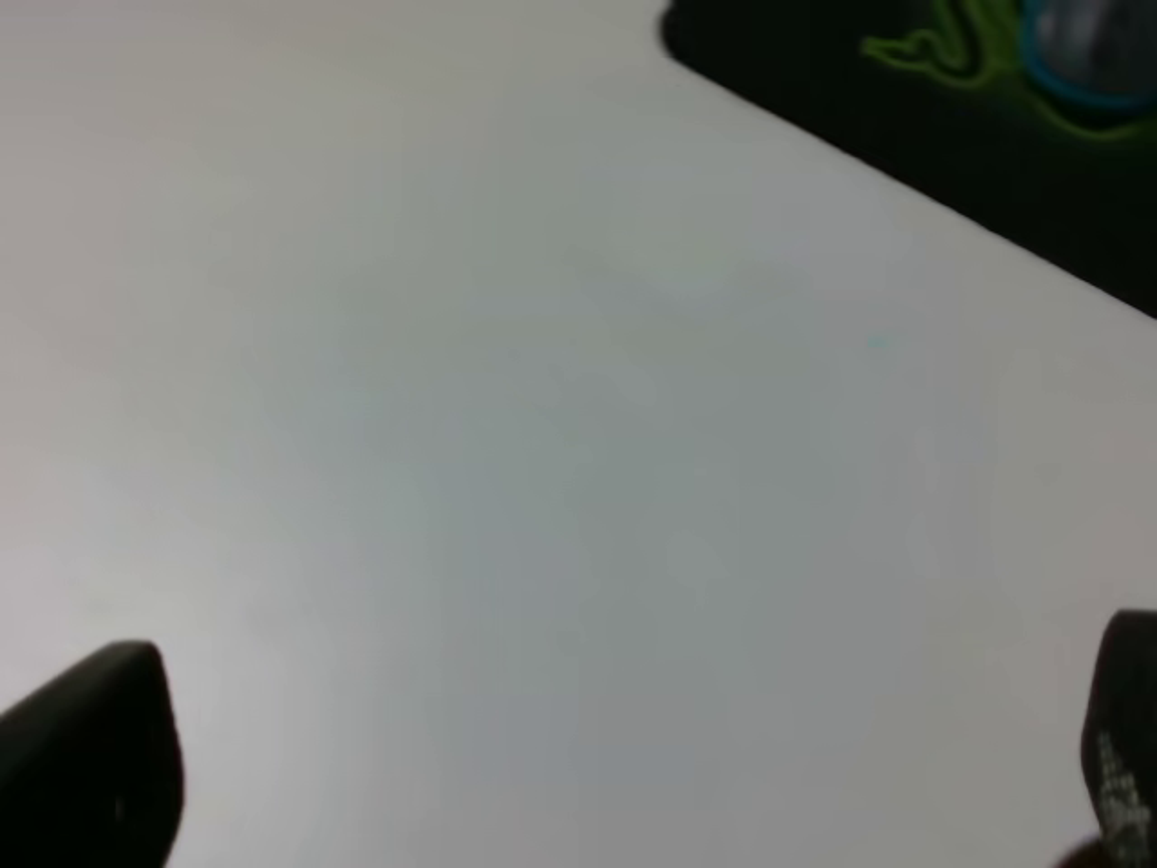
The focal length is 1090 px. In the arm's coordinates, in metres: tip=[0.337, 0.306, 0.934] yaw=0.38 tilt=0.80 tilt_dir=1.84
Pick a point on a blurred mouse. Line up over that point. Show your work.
Blurred mouse: pixel (1096, 46)
Spot straight below the gripper: (516, 825)
Offset right in the picture ≈ 0.214 m
Offset up in the picture ≈ 0.280 m
Picture right, in the arm's axes = (cos(yaw), sin(yaw)) = (cos(0.38), sin(0.38)) = (0.929, 0.371)
Picture up, in the arm's axes = (-sin(yaw), cos(yaw)) = (-0.371, 0.929)
Move = offset right * picture right + offset up * picture up = 0.214 * (0.929, 0.371) + 0.280 * (-0.371, 0.929) = (0.095, 0.340) m
New position = tip + move = (0.337, 0.306) + (0.095, 0.340) = (0.432, 0.646) m
Distance to move = sqrt(0.095^2 + 0.340^2) = 0.353 m
Lined up already (within 0.02 m)? 0.353 >= 0.02, so no
